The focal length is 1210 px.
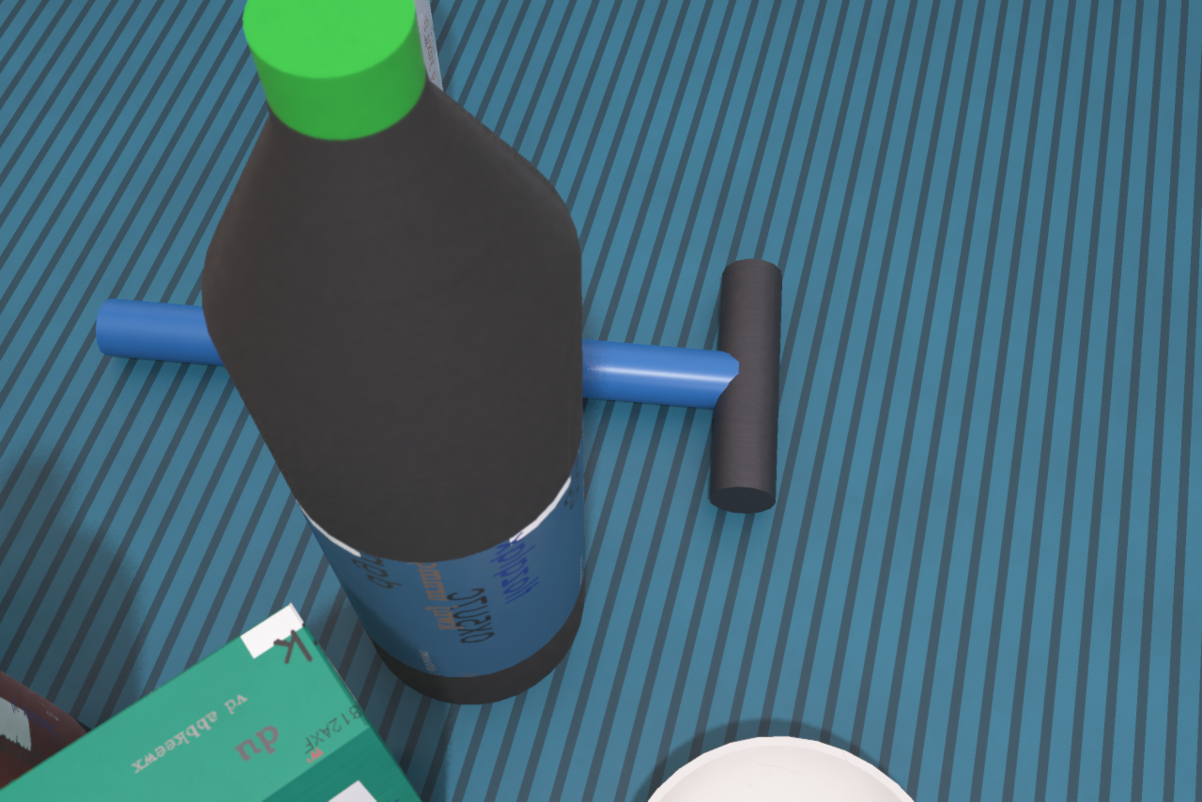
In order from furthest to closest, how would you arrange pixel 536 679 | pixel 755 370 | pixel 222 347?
pixel 755 370 → pixel 536 679 → pixel 222 347

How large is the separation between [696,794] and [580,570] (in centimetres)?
8.8

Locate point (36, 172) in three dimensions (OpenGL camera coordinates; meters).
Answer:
(-0.272, 0.110, -0.586)

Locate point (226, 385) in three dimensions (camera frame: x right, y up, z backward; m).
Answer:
(-0.164, 0.007, -0.532)

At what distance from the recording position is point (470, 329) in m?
0.25

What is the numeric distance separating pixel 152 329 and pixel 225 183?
10.0 centimetres

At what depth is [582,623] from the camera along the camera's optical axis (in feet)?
1.58

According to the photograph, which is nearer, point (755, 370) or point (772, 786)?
point (772, 786)

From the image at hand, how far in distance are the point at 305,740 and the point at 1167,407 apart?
0.41 metres

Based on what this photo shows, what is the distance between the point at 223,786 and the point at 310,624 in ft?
0.65

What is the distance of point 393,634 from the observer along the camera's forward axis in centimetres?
40.0

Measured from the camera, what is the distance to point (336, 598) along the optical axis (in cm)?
48.7

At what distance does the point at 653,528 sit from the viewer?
1.647ft

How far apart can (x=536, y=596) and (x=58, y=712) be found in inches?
6.52

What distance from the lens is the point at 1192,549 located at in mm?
500

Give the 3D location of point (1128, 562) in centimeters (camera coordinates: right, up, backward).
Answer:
(21.6, -6.6, -49.7)

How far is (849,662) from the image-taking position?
0.48 m

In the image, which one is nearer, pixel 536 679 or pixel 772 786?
pixel 772 786

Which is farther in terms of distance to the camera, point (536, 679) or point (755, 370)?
point (755, 370)

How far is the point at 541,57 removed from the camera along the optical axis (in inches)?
24.54

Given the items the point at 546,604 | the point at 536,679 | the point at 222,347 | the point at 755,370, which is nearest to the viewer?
the point at 222,347

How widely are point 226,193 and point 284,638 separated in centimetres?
33.6

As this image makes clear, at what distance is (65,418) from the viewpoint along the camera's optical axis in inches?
20.61
